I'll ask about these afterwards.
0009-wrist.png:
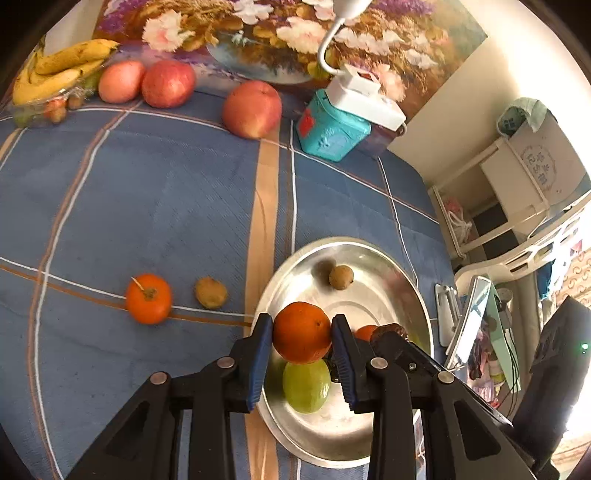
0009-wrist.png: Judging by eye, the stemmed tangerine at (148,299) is 125 millimetres from the camera.
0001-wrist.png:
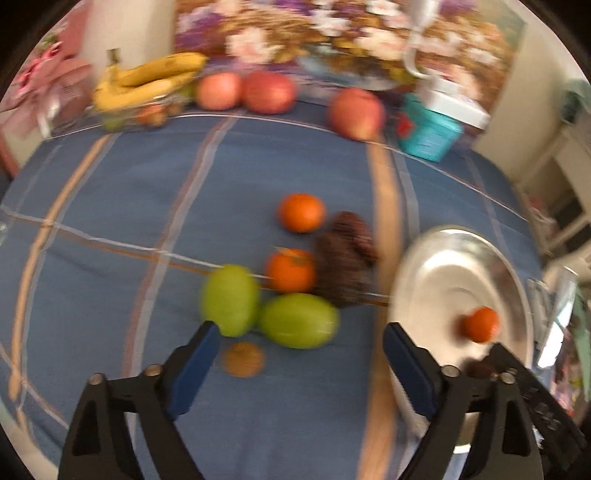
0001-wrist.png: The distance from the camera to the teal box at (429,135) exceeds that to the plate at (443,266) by 40 millimetres.
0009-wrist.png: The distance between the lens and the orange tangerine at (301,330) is 110 millimetres.
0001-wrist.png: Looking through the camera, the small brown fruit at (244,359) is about 137 millimetres away.
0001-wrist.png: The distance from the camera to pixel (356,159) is 254 millimetres.
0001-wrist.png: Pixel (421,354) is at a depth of 77 millimetres.
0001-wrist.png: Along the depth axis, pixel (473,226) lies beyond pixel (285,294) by 83 millimetres.
